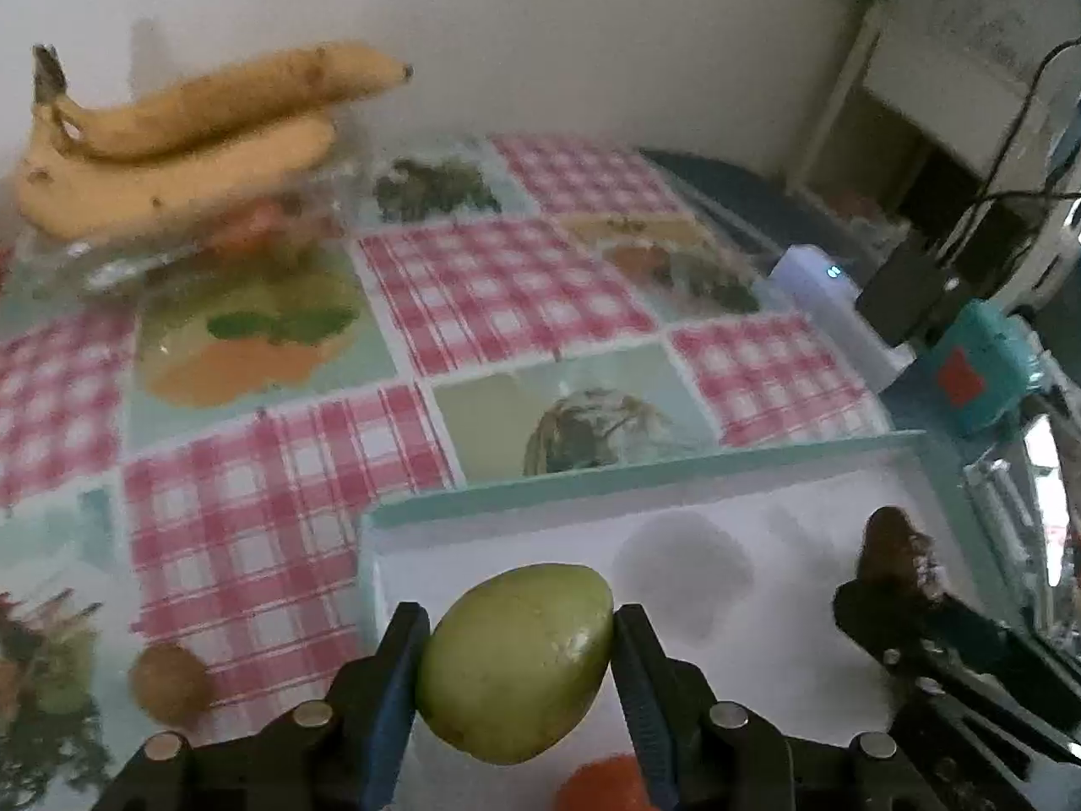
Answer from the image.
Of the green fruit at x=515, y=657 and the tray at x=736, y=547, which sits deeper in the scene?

The tray

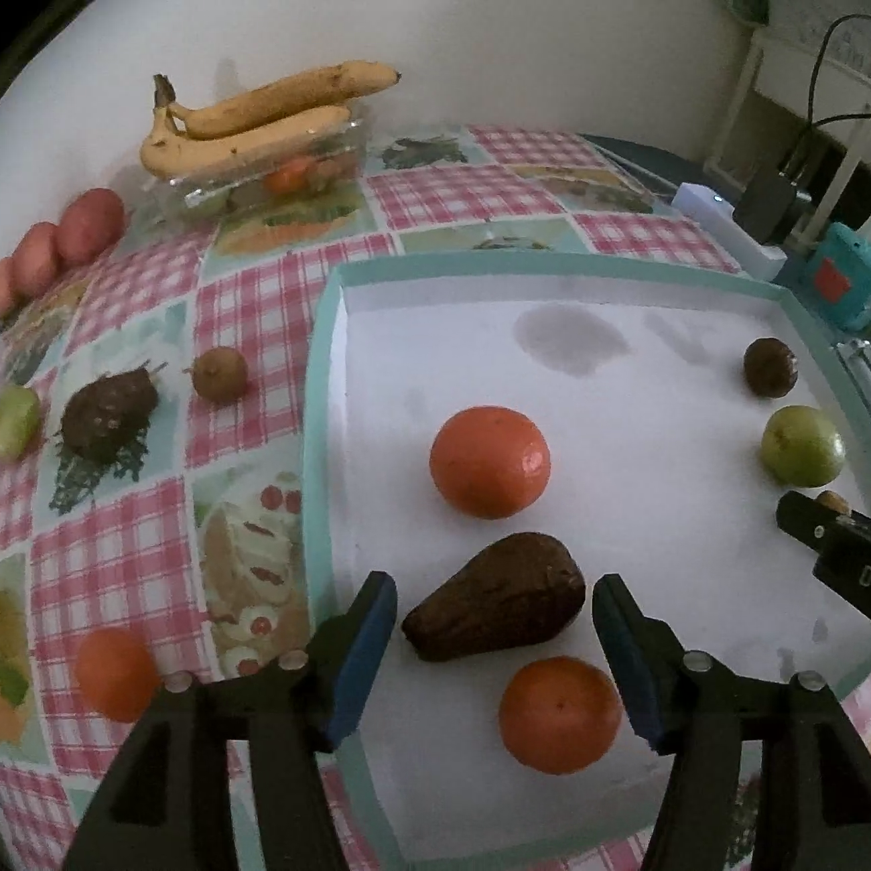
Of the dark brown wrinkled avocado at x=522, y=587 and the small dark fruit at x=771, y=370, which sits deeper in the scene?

The small dark fruit

